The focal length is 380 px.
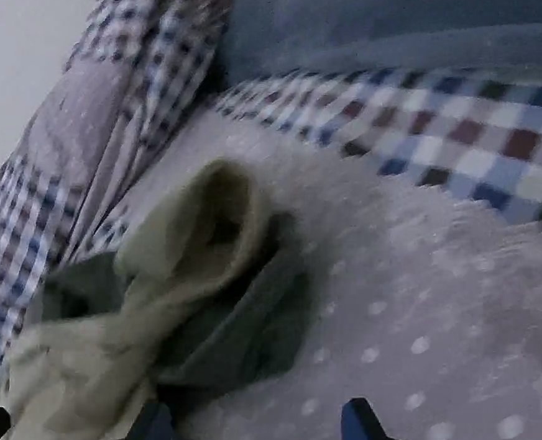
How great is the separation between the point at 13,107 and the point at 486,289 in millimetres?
1203

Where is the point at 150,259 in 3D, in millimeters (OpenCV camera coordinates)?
(-77, 24, 234)

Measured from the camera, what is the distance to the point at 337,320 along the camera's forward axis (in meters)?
0.219

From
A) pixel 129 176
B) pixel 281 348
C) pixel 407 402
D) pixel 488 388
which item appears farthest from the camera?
pixel 129 176

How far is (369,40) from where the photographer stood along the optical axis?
33.5cm

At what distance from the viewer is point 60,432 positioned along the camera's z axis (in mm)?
246

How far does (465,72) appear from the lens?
0.283 meters

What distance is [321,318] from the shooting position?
0.750ft

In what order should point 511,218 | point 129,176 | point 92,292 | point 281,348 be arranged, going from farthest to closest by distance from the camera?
point 129,176 → point 92,292 → point 281,348 → point 511,218

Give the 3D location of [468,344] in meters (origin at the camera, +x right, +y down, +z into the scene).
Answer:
(0.092, 0.052, 0.153)

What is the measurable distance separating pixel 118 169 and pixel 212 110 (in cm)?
21.0

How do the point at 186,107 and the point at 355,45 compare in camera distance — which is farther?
the point at 186,107

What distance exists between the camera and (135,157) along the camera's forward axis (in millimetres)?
679

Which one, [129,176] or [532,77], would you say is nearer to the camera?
[532,77]

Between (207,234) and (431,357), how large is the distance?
0.504 feet

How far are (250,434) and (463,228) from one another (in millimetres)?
175

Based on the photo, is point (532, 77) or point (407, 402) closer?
point (407, 402)

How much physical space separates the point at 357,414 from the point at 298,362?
0.123m

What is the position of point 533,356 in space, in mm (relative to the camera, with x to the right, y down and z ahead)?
(109, 49, 123)

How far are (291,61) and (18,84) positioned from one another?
0.865 meters

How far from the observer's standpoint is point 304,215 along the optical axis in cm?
31.1

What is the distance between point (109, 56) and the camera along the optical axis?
60.9cm

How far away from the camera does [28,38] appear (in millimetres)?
875
